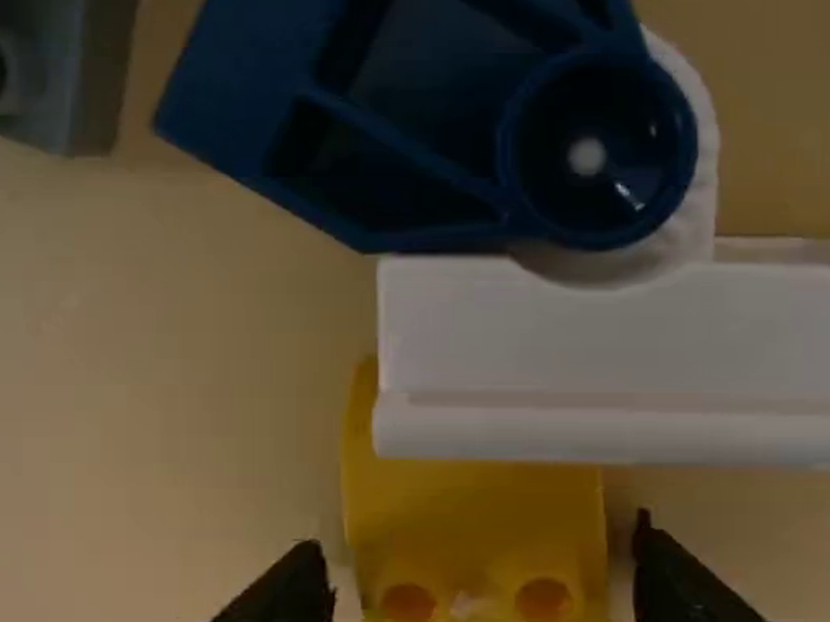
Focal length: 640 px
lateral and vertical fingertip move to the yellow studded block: 0.0 centimeters left, 1.4 centimeters up
